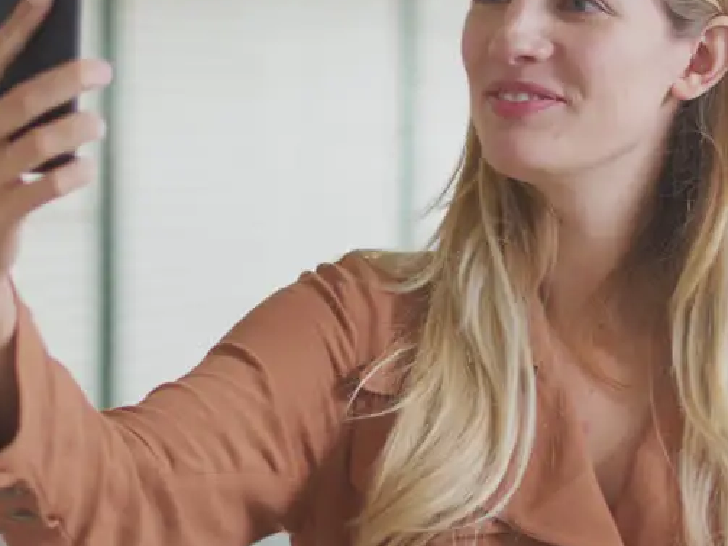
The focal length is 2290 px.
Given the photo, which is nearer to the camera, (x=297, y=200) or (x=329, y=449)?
(x=329, y=449)

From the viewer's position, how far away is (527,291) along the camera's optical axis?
180 centimetres

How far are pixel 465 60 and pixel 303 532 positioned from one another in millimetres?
378

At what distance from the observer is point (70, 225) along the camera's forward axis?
6.51 meters

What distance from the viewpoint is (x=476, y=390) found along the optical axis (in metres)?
1.72

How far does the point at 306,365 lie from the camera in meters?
1.66

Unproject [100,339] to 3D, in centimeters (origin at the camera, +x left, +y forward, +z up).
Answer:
(76, 655, -19)

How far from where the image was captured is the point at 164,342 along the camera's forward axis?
6.64m

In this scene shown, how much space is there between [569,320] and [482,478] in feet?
0.66

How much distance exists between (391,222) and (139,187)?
729 mm

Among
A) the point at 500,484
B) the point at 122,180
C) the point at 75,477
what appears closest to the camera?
the point at 75,477

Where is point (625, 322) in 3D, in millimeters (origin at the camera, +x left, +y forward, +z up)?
(-209, 1835, -39)

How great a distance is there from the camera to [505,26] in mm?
1676

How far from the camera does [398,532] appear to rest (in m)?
1.64

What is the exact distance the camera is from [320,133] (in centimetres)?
657

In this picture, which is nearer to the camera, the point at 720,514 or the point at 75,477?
the point at 75,477

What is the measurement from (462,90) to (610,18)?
479cm

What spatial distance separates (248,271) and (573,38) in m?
5.04

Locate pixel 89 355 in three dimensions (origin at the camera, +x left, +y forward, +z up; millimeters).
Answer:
(794, 6574, -238)

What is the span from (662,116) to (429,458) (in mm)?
374

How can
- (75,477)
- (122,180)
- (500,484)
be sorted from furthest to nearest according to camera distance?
(122,180) → (500,484) → (75,477)

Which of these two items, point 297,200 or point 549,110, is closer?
point 549,110

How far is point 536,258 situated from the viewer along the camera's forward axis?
183 cm
